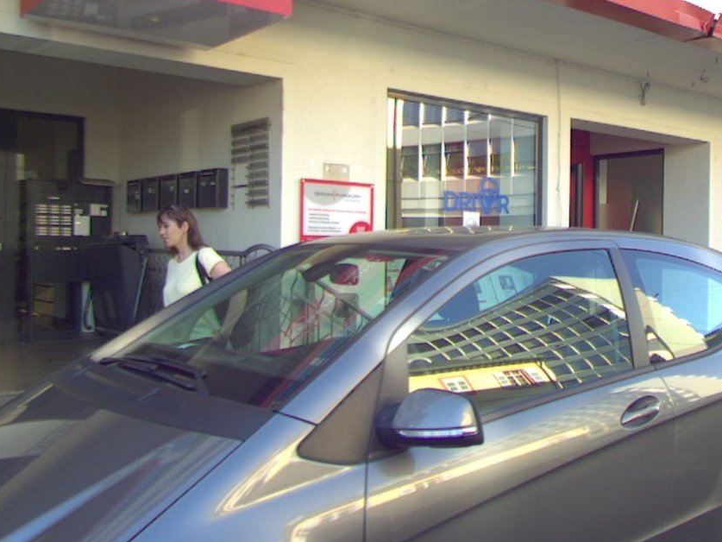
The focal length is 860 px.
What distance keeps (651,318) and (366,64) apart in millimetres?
4144

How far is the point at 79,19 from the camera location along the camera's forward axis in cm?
575

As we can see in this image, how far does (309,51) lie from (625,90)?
403 cm

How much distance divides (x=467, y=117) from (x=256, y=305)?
22.7 ft

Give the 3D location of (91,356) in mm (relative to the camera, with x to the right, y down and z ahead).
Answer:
(-980, 300, 3294)

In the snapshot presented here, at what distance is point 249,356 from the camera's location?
370 cm

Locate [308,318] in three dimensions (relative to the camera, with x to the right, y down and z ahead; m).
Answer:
(-0.16, 0.14, 2.68)

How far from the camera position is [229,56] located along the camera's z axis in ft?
21.1

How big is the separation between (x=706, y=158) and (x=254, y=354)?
8.09 meters

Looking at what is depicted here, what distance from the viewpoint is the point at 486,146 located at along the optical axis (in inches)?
417

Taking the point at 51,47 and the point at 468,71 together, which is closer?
the point at 51,47

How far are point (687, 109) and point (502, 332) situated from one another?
6534 millimetres

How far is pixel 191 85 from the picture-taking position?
26.6ft

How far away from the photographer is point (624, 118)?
9.13 metres

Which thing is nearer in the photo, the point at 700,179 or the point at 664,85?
the point at 664,85

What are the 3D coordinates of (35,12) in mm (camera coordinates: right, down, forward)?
(-2006, -1559, 5598)

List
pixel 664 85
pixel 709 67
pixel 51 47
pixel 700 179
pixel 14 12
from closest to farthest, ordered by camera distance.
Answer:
pixel 14 12, pixel 51 47, pixel 709 67, pixel 664 85, pixel 700 179

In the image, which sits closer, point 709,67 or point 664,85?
point 709,67

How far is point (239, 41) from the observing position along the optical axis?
6.48m

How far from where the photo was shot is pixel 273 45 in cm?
668

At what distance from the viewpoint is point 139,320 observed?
3.45 m

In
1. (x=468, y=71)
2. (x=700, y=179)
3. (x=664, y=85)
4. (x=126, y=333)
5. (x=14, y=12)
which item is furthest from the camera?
(x=700, y=179)

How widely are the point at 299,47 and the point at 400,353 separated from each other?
3416 millimetres
